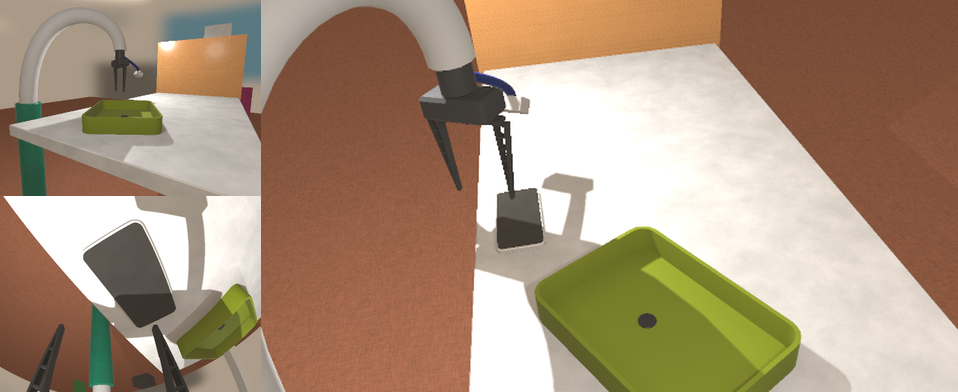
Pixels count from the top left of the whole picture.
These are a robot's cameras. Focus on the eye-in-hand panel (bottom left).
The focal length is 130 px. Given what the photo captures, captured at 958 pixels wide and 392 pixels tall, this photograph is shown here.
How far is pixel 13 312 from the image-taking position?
3.231 feet

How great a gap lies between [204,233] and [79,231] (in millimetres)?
143

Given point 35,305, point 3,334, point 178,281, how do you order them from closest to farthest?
point 178,281 → point 35,305 → point 3,334

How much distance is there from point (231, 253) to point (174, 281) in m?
0.111

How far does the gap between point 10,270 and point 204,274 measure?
3.979 ft

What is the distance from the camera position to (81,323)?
4.018 feet

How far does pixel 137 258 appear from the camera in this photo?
0.131 m

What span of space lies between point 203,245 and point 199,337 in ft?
0.564

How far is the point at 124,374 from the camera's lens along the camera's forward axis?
237.9 centimetres

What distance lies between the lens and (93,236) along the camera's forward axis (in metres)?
0.116

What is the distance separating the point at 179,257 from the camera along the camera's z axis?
14.8 centimetres

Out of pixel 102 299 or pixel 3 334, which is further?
pixel 3 334

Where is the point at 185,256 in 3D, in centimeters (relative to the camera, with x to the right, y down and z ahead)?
(6.8, -4.5, 14.9)

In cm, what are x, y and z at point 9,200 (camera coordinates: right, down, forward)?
(-11.5, -9.6, 6.6)

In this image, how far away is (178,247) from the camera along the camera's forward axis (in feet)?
0.459

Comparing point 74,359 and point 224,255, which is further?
point 74,359

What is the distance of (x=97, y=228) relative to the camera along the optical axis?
0.368 feet

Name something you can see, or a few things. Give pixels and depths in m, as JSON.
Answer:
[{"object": "phone", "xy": [131, 273], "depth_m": 0.141}, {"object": "tray", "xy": [216, 321], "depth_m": 0.211}]
